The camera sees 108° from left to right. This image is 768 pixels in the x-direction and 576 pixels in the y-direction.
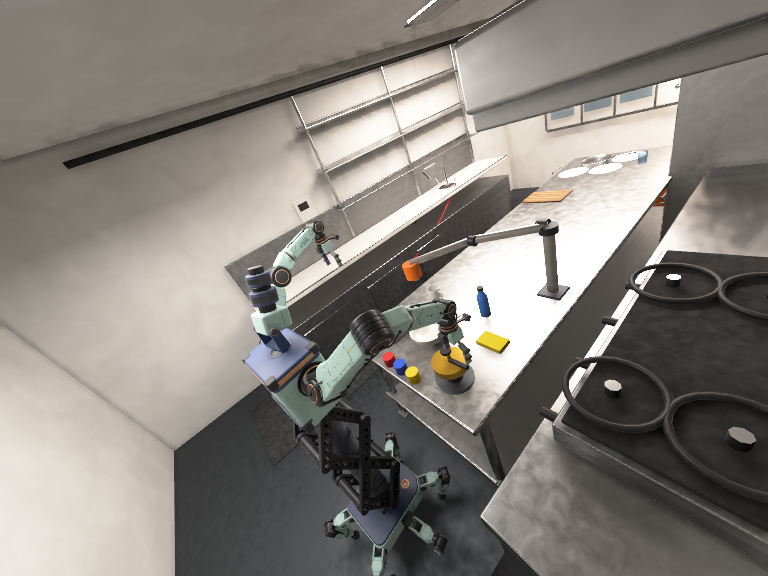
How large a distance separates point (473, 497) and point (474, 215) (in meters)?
3.449

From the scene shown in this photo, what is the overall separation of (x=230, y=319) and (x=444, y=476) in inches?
99.59

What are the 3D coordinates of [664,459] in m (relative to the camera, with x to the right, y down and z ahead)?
(0.740, 0.453, 0.737)

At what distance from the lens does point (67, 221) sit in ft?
7.044

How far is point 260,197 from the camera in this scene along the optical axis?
9.536ft

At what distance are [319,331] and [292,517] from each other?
1520 mm

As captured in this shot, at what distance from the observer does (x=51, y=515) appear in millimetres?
1490

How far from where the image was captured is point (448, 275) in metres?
2.160

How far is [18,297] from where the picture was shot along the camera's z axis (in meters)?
2.080

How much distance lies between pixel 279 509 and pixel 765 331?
271.2 centimetres

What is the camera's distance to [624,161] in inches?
105.03

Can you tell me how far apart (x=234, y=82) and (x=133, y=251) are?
5.504ft

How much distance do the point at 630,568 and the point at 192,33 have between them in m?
2.649

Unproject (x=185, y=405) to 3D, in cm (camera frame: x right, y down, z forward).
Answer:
(-205.3, 121.5, 288.9)

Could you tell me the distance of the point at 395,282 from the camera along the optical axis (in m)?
3.438

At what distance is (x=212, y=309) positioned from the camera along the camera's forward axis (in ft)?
9.369

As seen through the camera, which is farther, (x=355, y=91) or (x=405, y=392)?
(x=355, y=91)

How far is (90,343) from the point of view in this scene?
7.759 ft

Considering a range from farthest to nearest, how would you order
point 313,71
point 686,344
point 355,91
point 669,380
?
1. point 355,91
2. point 313,71
3. point 686,344
4. point 669,380

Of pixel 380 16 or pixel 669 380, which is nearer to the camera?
pixel 669 380

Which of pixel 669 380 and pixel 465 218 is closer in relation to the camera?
pixel 669 380

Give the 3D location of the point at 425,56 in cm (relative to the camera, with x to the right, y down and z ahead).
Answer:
(55.6, -310.0, 374.0)

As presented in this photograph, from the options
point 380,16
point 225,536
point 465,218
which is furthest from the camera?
point 465,218
